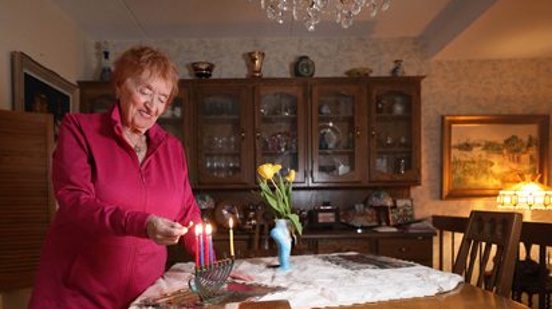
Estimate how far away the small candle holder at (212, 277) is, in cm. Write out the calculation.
Edge pixels: (189, 280), (228, 280)
Real size ~ 9.6 cm
Apparent size = 228 - 189 = 39 px
Focal length ~ 470 px
Distance = focal length * real size / apparent size = 470 * 9.6 / 39 = 115.7 cm
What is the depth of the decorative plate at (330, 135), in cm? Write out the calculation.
Edge pixels: (331, 121), (331, 149)
Real size ~ 23.7 cm
Apparent size = 149 - 121 = 28 px
Distance = focal length * real size / apparent size = 470 * 23.7 / 28 = 397.8 cm
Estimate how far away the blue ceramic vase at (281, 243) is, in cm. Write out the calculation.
Edge pixels: (276, 218), (288, 269)
Real size ~ 18.5 cm
Apparent size = sqrt((288 - 276)**2 + (269 - 218)**2) = 52 px
Distance = focal length * real size / apparent size = 470 * 18.5 / 52 = 167.2 cm
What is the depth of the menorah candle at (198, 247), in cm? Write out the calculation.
Edge pixels: (198, 222), (198, 267)
Real size ~ 10.8 cm
Apparent size = 267 - 222 = 45 px
Distance = focal length * real size / apparent size = 470 * 10.8 / 45 = 112.8 cm
